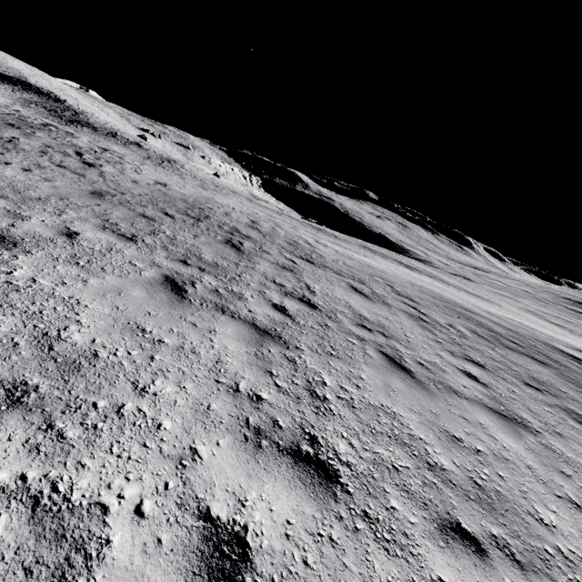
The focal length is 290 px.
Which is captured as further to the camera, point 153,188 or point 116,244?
point 153,188

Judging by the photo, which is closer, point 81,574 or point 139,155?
point 81,574

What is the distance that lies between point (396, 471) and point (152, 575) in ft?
7.27

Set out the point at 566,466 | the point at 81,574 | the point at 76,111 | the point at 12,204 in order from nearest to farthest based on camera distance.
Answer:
the point at 81,574
the point at 566,466
the point at 12,204
the point at 76,111

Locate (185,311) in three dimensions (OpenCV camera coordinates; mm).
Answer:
(-1536, 297, 4219)

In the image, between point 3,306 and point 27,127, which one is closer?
point 3,306

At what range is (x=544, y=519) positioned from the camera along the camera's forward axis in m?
2.95

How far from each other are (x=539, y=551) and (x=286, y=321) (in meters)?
3.89

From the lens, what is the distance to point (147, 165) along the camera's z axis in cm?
1984

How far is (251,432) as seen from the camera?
2.63 meters

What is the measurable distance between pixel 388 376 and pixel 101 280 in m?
4.54

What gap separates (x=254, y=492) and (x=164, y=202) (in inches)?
420

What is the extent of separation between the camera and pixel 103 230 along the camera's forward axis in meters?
6.10

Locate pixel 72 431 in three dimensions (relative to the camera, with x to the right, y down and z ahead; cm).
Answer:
(-155, 99, 206)

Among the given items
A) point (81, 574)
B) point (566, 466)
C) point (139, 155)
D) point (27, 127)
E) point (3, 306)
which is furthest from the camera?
point (139, 155)

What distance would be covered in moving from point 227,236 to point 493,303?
47.4m

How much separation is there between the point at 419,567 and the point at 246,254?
7.31m

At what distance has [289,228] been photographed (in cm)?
1833

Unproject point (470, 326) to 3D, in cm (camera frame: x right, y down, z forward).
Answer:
(616, 123, 998)

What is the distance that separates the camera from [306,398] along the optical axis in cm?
337

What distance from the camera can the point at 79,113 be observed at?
75.1 metres

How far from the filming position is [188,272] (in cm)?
568

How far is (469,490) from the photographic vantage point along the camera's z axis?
9.69ft
